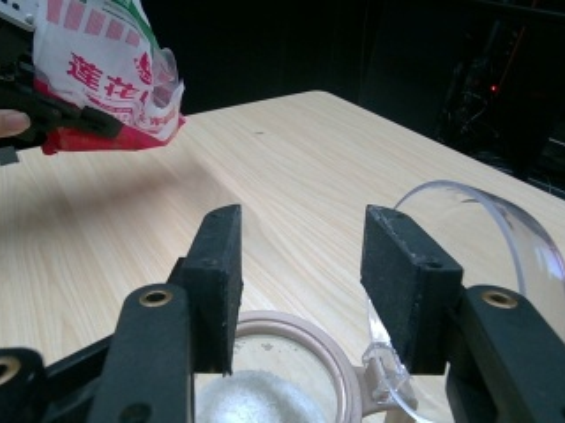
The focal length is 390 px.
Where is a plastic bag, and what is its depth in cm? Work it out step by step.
Location: (105, 67)
Opposite edges: (36, 77), (176, 71)
Apparent size = sqrt((176 - 36)**2 + (77 - 71)**2) = 140 px
Actual size ~ 10.9 cm
Distance from the camera = focal length * actual size / apparent size = 390 * 10.9 / 140 = 30.4 cm
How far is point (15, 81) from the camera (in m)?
0.292
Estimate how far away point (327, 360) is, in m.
0.169
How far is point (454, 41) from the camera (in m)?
1.354
